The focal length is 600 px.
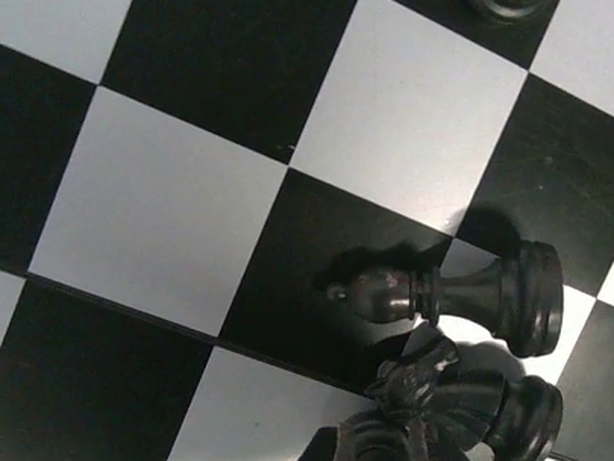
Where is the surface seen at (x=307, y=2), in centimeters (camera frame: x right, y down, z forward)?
(0.0, -3.7, 9.6)

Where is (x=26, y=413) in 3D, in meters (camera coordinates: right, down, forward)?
(-0.046, 0.031, 0.104)

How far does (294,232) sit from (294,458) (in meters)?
0.042

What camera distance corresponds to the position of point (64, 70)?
96 millimetres

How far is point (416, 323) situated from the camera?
0.349ft

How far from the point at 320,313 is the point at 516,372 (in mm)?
39

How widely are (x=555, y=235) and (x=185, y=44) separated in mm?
72

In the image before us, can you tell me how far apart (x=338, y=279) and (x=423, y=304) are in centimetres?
1.6

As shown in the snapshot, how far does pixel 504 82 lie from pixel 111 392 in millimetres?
86

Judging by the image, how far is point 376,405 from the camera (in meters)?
0.107

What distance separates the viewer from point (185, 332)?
104mm

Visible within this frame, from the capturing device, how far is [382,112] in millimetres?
100

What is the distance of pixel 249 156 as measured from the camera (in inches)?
3.93

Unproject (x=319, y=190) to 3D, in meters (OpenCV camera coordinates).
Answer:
(0.002, -0.007, 0.101)

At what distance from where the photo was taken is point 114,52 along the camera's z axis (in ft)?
0.315

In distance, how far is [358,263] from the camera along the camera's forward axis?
0.340 feet

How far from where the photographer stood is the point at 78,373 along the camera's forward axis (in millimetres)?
104

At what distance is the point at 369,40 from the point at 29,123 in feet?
0.180
